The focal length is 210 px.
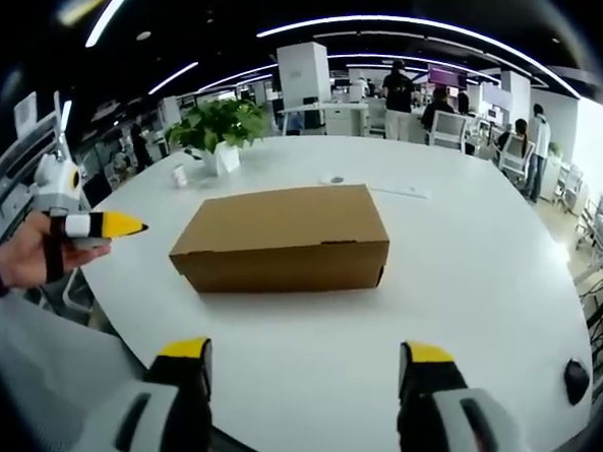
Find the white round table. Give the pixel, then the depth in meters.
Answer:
[448,276], 0.275 meters

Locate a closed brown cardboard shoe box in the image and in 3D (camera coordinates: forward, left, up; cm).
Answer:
(284, 235), at (26.3, 2.1, -1.1)

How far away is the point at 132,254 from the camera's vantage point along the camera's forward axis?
434 millimetres

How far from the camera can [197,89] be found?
5.081m

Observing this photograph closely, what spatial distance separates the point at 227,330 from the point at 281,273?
11.1 cm

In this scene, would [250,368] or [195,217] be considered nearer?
[250,368]

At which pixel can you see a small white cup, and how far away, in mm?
(178, 175), 739 mm

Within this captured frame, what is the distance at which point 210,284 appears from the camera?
29.8 centimetres

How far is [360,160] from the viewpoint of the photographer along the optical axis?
0.716 meters

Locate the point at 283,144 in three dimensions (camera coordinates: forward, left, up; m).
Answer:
(1.042, 0.094, 0.418)

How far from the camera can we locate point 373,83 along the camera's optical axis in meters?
4.907

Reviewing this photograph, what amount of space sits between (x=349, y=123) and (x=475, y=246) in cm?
305.7

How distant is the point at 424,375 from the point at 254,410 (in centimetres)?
20.2

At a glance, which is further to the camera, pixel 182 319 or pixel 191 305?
pixel 191 305

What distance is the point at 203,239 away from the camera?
281mm

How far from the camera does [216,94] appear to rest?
5.377 m

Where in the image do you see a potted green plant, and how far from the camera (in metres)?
[215, 129], 0.643 metres

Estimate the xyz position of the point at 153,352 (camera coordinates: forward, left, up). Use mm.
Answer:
(221, 225, -184)

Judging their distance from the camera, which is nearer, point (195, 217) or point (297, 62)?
point (195, 217)

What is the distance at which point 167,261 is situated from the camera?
1.291 feet

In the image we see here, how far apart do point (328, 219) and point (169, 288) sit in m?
0.307
